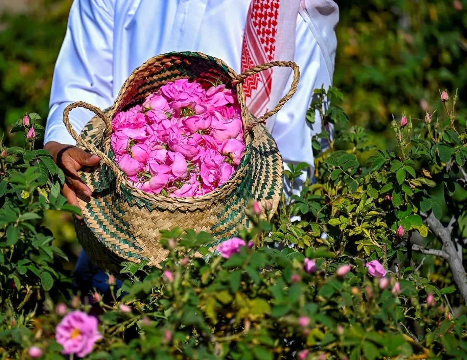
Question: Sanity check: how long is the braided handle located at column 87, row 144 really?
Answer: Approximately 0.16 metres

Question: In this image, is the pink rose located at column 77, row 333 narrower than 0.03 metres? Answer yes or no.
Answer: No

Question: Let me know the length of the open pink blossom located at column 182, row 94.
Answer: Approximately 0.08 metres

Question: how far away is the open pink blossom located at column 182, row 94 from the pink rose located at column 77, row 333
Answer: Approximately 0.53 metres

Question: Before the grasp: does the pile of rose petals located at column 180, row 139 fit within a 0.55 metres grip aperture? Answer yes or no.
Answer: Yes

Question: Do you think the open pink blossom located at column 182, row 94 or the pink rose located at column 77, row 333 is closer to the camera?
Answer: The pink rose

